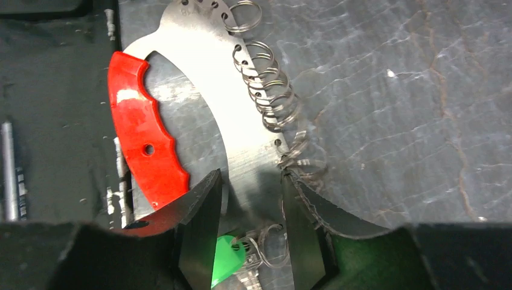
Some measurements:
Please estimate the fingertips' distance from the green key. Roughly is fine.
approx. 5 centimeters
